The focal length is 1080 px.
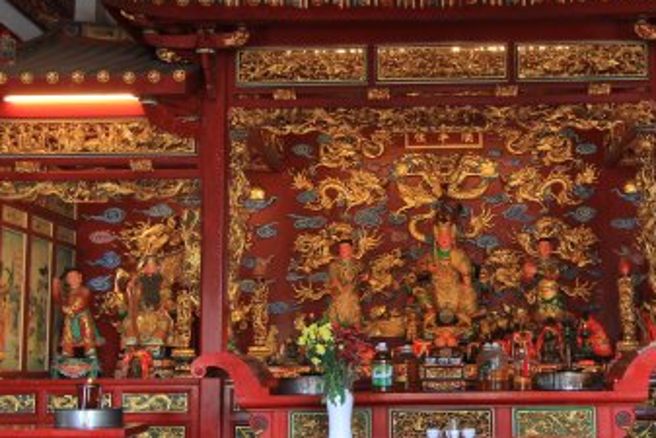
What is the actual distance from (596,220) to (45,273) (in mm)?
4604

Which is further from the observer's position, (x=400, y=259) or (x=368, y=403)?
(x=400, y=259)

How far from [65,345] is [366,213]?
2572 millimetres

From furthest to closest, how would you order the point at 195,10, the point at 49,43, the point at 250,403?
the point at 49,43 → the point at 195,10 → the point at 250,403

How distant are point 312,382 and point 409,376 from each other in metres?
2.41

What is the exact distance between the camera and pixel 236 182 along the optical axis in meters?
7.34

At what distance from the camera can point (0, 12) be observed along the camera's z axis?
8055 millimetres

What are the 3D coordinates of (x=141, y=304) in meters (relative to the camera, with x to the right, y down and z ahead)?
(-1.46, 0.67, 8.61)

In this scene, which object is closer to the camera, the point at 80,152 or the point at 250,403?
the point at 250,403

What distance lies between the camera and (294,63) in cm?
734

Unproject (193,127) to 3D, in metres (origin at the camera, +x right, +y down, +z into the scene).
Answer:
(-0.90, -0.62, 7.39)

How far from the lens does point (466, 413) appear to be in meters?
6.58

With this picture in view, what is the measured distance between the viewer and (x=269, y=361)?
8229 millimetres

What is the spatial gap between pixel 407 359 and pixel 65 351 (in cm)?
262

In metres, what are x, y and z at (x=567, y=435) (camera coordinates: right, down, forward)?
(1.45, 1.31, 6.39)

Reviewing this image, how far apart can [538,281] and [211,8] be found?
3366 mm

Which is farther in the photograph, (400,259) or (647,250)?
(400,259)

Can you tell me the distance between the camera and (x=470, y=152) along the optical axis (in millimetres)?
8906

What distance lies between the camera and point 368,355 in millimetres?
7049

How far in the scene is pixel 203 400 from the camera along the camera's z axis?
706 centimetres

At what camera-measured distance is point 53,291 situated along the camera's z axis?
30.4ft

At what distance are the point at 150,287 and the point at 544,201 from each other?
3.26m

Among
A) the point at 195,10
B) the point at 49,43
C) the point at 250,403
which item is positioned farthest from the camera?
the point at 49,43
